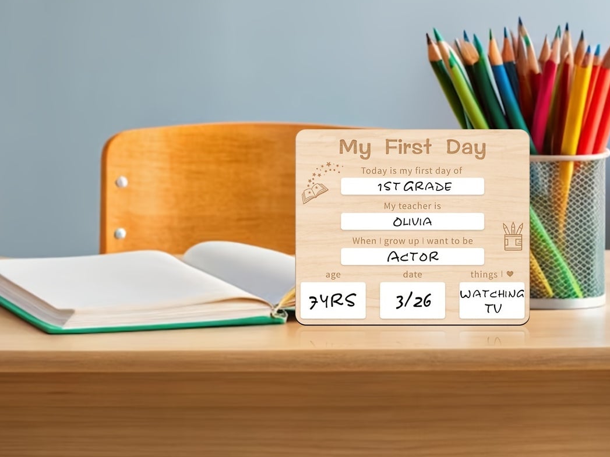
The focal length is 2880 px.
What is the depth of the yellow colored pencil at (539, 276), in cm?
187.5
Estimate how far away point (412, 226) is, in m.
1.811
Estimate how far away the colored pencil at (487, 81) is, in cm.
187.2
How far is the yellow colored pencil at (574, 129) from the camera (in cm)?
186.0
